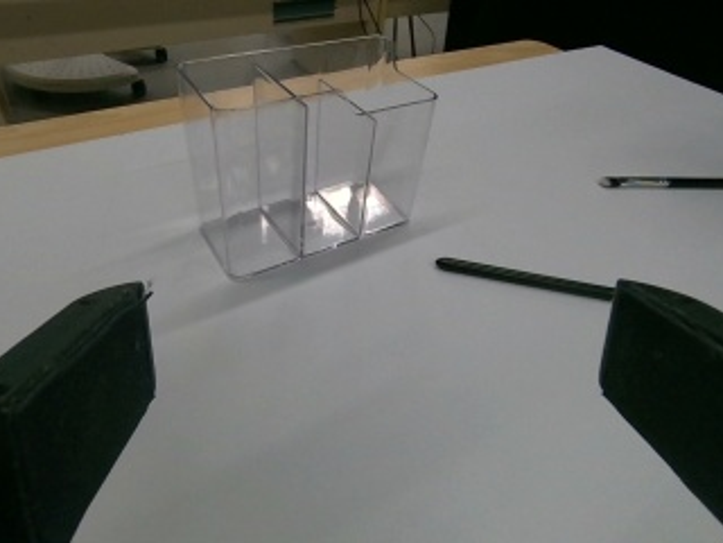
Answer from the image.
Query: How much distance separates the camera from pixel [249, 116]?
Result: It's about 0.211 m away.
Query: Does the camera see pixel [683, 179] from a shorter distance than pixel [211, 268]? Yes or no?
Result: No.
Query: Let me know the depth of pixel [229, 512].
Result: Pixel [229, 512] sits about 0.181 m away.
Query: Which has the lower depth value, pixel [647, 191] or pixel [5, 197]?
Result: Closer: pixel [5, 197]
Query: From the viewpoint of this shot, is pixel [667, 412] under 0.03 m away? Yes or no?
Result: No.
